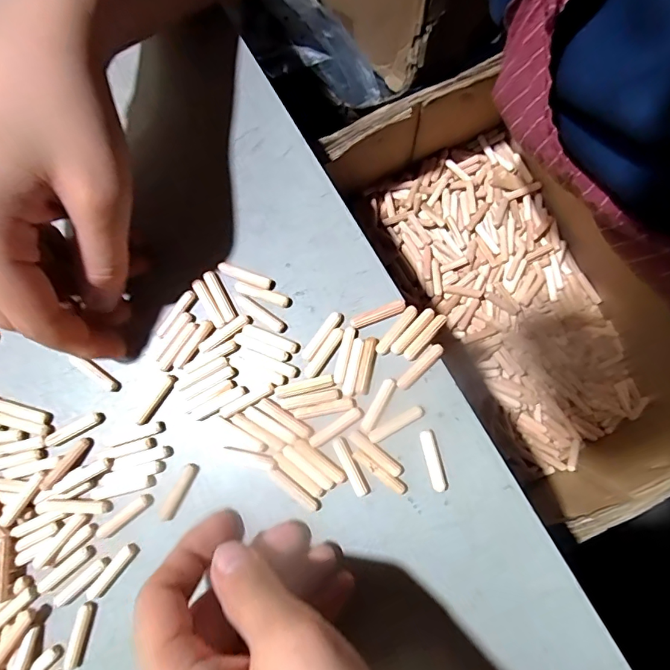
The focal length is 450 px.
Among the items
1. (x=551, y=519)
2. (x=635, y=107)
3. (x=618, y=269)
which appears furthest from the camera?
(x=618, y=269)

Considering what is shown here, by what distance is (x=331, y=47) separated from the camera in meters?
0.684

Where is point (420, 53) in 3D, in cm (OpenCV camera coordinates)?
(11.8, -38.8, 62.2)

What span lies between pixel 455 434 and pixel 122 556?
173 mm

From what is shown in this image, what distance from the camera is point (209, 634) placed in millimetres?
179

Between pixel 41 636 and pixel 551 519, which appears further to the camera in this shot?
pixel 551 519

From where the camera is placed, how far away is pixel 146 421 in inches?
9.05

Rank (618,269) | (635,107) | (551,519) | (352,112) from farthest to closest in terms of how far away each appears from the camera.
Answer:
1. (352,112)
2. (618,269)
3. (551,519)
4. (635,107)

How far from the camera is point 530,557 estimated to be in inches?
8.44

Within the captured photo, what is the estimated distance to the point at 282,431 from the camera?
225 millimetres

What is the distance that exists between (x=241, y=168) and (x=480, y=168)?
23.0 centimetres

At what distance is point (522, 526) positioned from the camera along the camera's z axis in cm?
21.7

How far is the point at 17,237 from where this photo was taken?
0.169 m

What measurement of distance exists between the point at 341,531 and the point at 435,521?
4.6 centimetres

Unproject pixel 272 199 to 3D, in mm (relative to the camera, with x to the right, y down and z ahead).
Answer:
(-35, -75, 250)

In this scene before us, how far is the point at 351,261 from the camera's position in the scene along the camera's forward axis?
24.2 centimetres

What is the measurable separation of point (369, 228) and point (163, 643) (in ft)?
0.999

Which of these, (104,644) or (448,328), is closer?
(104,644)

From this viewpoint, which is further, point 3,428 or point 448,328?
point 448,328

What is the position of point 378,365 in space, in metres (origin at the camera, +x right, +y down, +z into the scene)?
(0.022, 0.015, 0.230)

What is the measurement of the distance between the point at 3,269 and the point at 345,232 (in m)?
0.154

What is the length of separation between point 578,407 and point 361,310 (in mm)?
242

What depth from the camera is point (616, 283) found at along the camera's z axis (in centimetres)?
35.6
